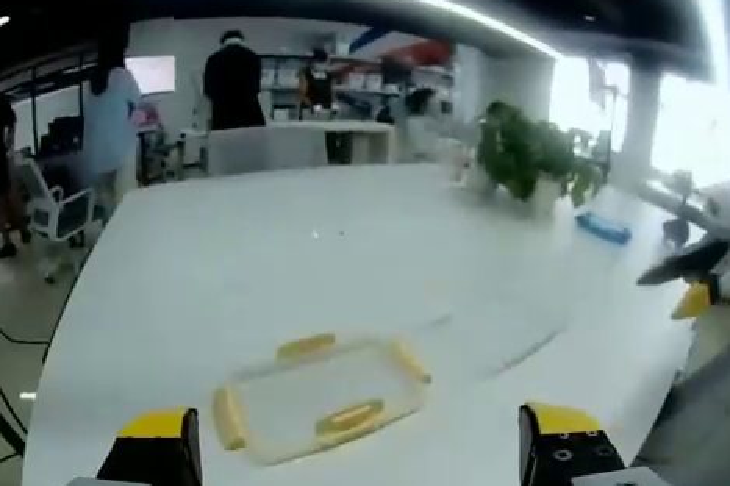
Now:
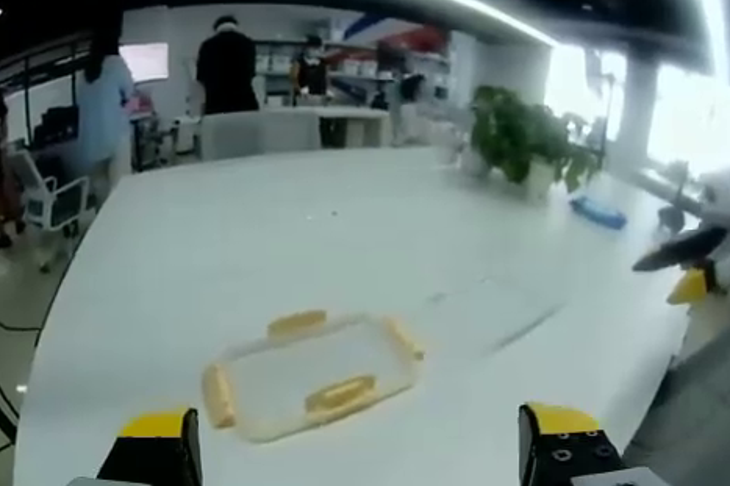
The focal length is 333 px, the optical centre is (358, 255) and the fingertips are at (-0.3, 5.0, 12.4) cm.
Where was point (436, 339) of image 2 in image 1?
[443, 362]
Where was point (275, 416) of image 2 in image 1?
[285, 439]
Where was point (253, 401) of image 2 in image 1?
[263, 425]
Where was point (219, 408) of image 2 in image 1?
[229, 430]
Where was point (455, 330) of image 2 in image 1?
[462, 352]
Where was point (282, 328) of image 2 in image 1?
[291, 352]
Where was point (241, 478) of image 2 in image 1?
out of view
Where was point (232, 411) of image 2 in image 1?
[241, 434]
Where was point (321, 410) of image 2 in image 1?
[330, 433]
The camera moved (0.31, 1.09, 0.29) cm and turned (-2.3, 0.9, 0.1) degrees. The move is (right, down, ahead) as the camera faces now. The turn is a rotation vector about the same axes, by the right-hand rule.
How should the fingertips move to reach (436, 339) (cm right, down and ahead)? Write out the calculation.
Same point in image 1: (443, 362)
Lens distortion: small
Corrected for the turn = (443, 362) rotated by (2.3, -0.9, -0.1) degrees = (437, 347)
Shift in y = 347 - 339 = 8 px, too small to triangulate
Depth ≈ 34.1 cm
Right of the camera ≈ 8.4 cm
Down from the camera ≈ 9.1 cm
From the fingertips = (right, down, depth) - fingertips = (8.4, 9.1, 34.1) - (-0.3, 5.0, 12.4) = (8.7, 4.1, 21.7) cm
Is that point where the fingertips would close? no
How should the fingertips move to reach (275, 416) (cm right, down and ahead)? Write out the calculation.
Same point in image 1: (285, 439)
Lens distortion: too large to triangulate
Depth ≈ 24.5 cm
Right of the camera ≈ -6.8 cm
Down from the camera ≈ 13.3 cm
From the fingertips = (right, down, depth) - fingertips = (-6.8, 13.3, 24.5) - (-0.3, 5.0, 12.4) = (-6.5, 8.3, 12.1) cm
Is that point where the fingertips would close? no
